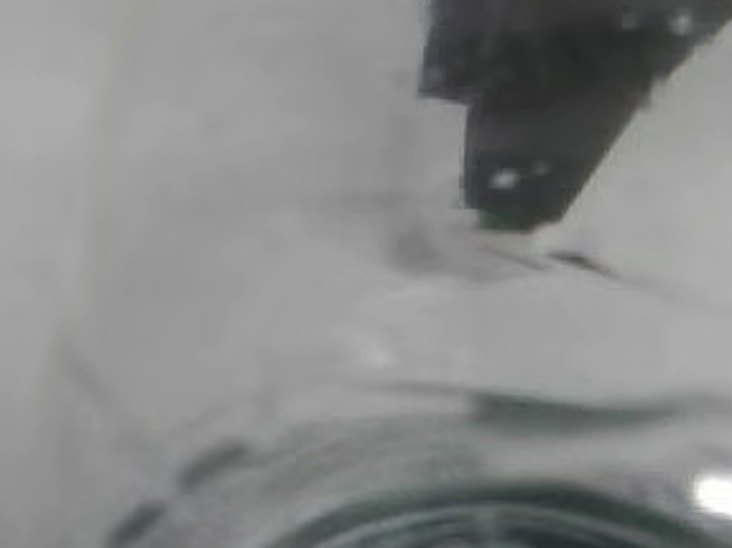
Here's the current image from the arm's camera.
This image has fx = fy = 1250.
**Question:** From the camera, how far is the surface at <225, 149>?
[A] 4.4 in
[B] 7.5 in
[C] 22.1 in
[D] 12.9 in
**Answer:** [D] 12.9 in

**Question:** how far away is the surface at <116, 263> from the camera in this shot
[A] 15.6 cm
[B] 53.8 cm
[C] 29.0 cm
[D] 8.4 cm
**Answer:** [C] 29.0 cm

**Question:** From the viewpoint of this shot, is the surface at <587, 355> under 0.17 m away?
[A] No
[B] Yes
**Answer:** [A] No

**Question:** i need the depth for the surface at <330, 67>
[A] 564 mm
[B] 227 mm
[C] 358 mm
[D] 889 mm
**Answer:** [C] 358 mm

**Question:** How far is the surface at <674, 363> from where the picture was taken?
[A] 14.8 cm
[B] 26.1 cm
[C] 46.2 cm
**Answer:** [B] 26.1 cm

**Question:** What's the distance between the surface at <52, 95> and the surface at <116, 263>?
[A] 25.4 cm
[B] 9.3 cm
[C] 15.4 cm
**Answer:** [B] 9.3 cm

